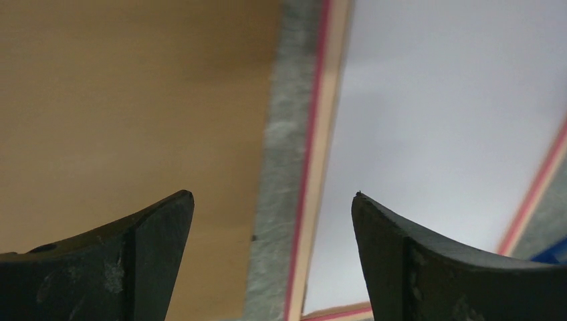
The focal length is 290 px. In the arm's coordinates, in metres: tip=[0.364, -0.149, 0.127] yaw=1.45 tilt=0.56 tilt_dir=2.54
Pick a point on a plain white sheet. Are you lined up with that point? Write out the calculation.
Plain white sheet: at (453, 98)
Spot straight below the gripper: (239, 133)
Offset right in the image ≈ 0.220 m
Offset up in the image ≈ 0.023 m
Image right, in the arm's axes = (cos(yaw), sin(yaw)) = (cos(1.45), sin(1.45)) = (0.121, 0.993)
Image up, in the arm's axes = (-sin(yaw), cos(yaw)) = (-0.993, 0.121)
Move = offset right · image right + offset up · image up = 0.220 · (0.121, 0.993) + 0.023 · (-0.993, 0.121) = (0.004, 0.221) m
New position = tip + move = (0.364, -0.149) + (0.004, 0.221) = (0.368, 0.072) m
Length of the move = √(0.004² + 0.221²) = 0.221 m
Lined up (within 0.02 m)? 0.221 ≥ 0.02, so no
